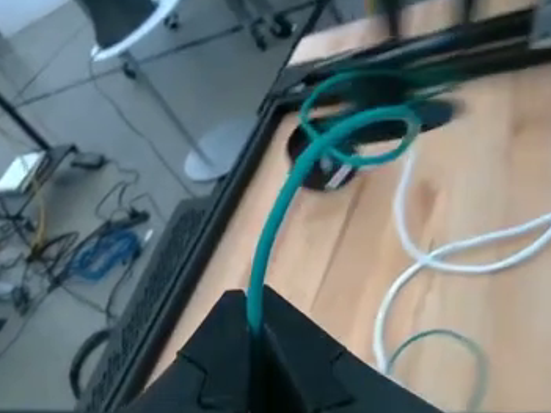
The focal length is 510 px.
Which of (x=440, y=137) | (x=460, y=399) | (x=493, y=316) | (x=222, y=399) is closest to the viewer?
(x=222, y=399)

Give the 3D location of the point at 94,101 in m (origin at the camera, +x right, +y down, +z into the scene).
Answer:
(-1.244, -0.724, 3.377)

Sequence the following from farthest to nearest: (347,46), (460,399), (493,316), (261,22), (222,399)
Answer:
1. (261,22)
2. (347,46)
3. (493,316)
4. (460,399)
5. (222,399)

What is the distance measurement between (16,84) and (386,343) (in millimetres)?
4653

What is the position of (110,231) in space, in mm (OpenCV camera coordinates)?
(-726, 110, 2154)

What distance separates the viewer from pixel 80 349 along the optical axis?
67.64 inches

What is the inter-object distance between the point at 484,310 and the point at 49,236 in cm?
241.6

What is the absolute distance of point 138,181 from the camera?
92.29 inches

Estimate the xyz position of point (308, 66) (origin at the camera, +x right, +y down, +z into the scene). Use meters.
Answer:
(0.039, -0.180, 0.677)

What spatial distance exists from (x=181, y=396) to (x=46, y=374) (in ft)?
6.381

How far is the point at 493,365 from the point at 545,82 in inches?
10.94

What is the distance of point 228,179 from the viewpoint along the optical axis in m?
0.596

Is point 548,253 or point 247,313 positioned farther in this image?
point 548,253

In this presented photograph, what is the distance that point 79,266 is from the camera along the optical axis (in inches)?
82.37

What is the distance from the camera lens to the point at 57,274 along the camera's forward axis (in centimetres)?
213.8

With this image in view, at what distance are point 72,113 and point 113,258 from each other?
1.811m

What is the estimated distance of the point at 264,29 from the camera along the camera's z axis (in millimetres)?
2635

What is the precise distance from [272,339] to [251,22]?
2.702 meters

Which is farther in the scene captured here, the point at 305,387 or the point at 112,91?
the point at 112,91

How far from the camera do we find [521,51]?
0.510 m

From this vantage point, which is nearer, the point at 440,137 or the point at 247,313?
the point at 247,313

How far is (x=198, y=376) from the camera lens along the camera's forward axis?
0.065m

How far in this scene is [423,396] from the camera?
345 millimetres
